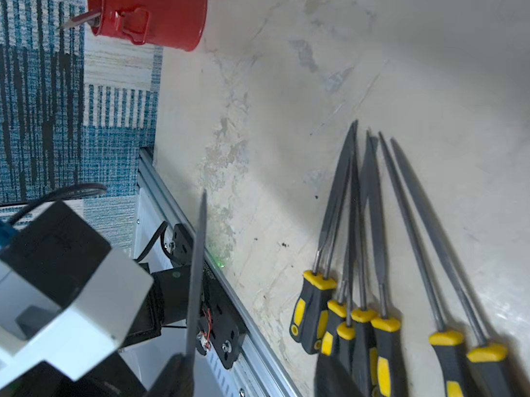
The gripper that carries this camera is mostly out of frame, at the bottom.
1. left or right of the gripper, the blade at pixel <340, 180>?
right
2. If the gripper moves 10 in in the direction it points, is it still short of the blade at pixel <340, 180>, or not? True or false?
false
